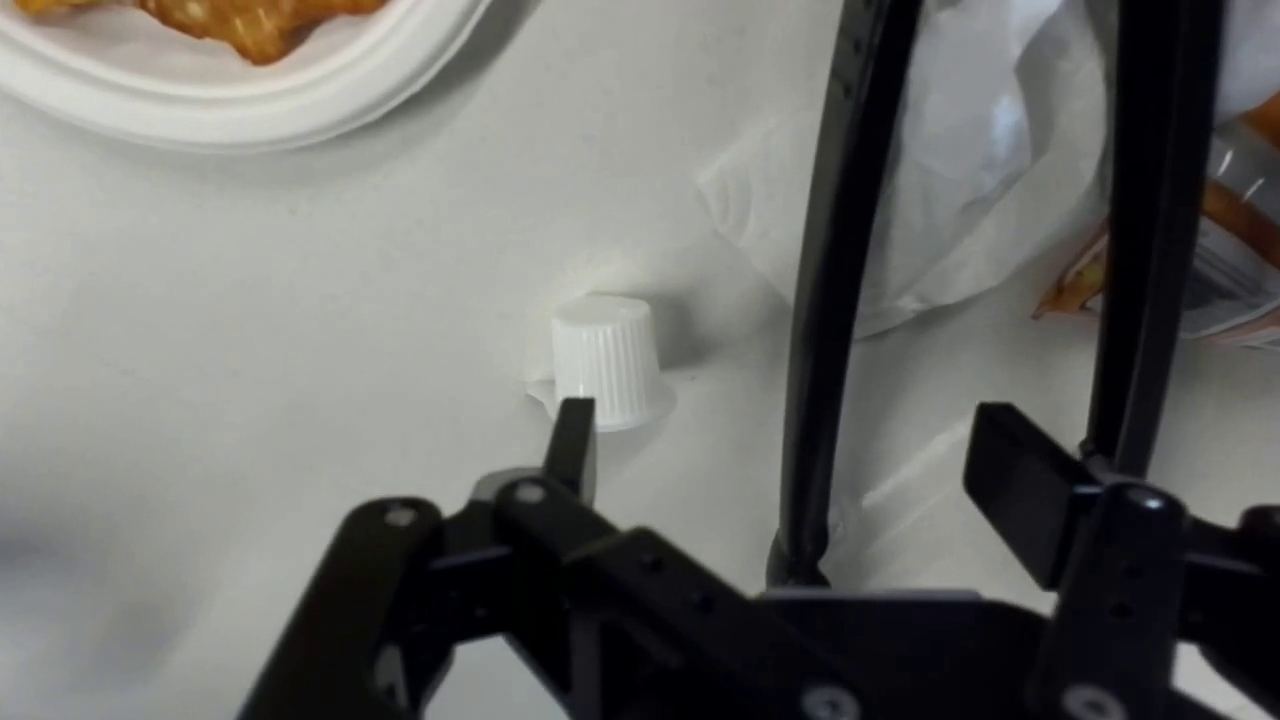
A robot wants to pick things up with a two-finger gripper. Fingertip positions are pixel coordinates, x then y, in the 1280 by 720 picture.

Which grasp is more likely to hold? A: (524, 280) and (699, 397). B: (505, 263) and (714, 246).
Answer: A

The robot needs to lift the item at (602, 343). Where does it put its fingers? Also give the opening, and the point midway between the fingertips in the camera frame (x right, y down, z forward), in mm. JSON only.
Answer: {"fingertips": [[514, 344], [709, 338]], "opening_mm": 55, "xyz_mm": [-9, -6, 206]}

